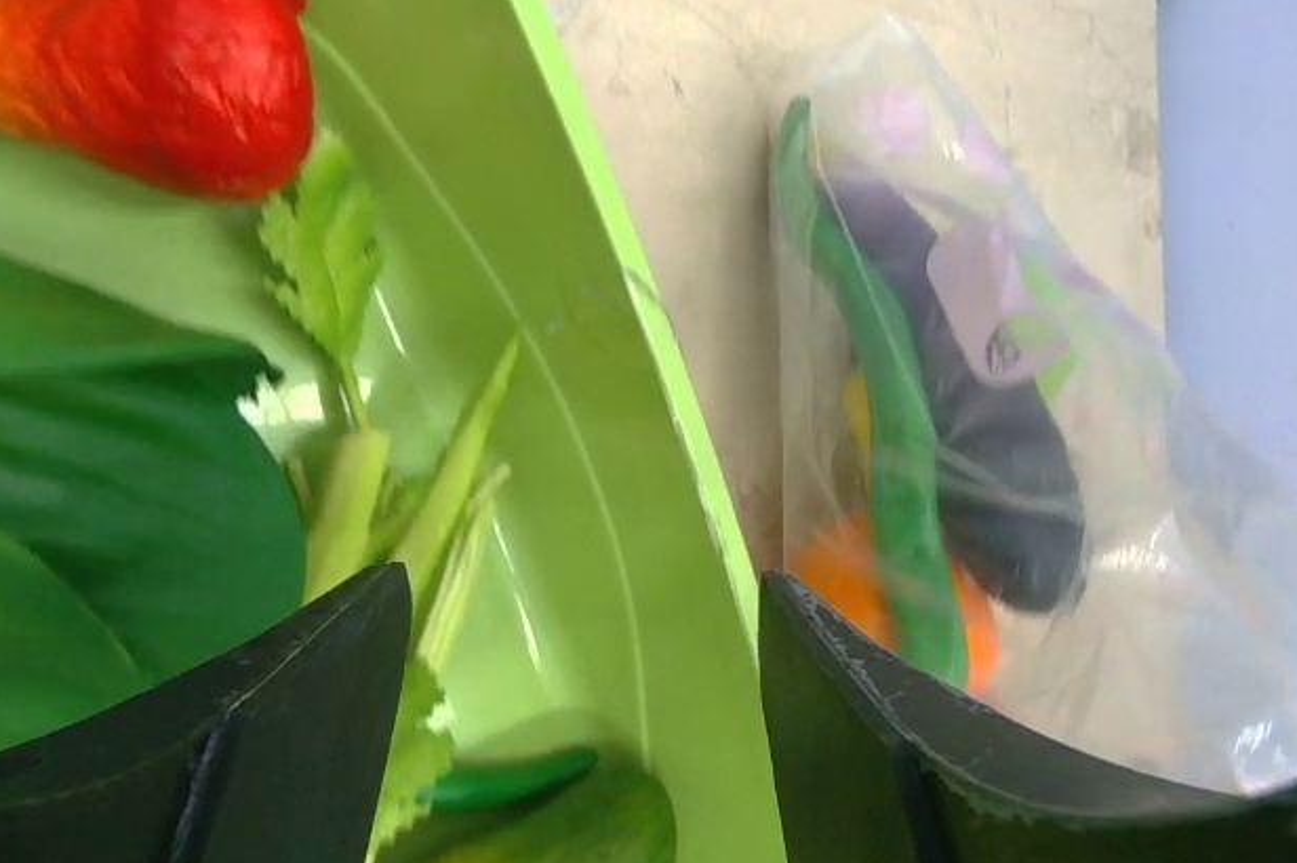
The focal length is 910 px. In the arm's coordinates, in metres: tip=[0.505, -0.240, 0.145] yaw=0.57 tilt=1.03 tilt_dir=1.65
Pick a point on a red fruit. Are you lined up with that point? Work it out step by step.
Red fruit: pixel (123, 55)
Going straight down, the gripper lands at: (356, 543)
Gap right in the picture ≈ -0.057 m
Gap up in the picture ≈ 0.097 m
Picture right, in the arm's axes = (cos(yaw), sin(yaw)) = (cos(0.57), sin(0.57)) = (0.842, 0.540)
Picture up, in the arm's axes = (-sin(yaw), cos(yaw)) = (-0.540, 0.842)
Move = gap right × picture right + gap up × picture up = -0.057 × (0.842, 0.540) + 0.097 × (-0.540, 0.842) = (-0.100, 0.051) m
Goal = tip + move = (0.505, -0.240) + (-0.100, 0.051) = (0.405, -0.189) m
Distance to move = √((-0.100)² + 0.051²) = 0.112 m
Lined up (within 0.02 m)? 0.112 ≥ 0.02, so no
